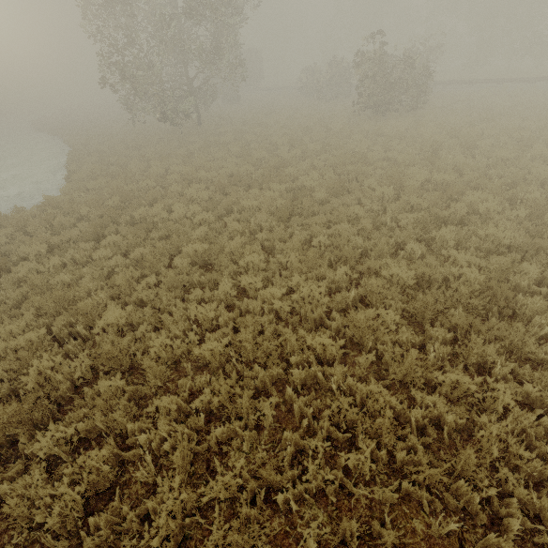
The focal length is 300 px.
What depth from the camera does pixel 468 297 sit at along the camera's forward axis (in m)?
5.43

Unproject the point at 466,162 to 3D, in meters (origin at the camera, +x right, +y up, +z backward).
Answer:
(7.42, 4.29, -11.50)

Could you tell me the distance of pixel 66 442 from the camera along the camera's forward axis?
180 inches

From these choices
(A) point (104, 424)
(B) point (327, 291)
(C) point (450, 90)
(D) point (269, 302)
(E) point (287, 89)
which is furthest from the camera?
(E) point (287, 89)

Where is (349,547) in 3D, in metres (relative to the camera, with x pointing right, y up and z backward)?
(0.80, -2.89, -3.21)

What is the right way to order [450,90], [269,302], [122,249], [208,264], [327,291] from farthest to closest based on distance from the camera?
[450,90]
[122,249]
[208,264]
[327,291]
[269,302]

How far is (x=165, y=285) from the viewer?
23.1ft

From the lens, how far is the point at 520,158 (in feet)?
36.4

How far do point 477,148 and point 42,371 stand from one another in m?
16.9

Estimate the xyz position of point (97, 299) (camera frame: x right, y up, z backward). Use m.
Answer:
(-4.07, -0.59, -6.92)

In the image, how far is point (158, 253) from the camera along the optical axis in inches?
322

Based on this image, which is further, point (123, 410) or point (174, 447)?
point (123, 410)

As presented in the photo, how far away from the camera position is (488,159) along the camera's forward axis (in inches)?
470

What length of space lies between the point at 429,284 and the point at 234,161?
11.0m

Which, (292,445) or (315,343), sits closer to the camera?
(292,445)

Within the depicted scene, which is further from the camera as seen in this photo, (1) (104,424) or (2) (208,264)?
(2) (208,264)

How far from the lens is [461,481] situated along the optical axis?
3.39m

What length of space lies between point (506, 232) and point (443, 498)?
225 inches

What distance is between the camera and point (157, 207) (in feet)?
34.7

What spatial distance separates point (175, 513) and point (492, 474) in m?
3.76

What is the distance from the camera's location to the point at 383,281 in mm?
6327
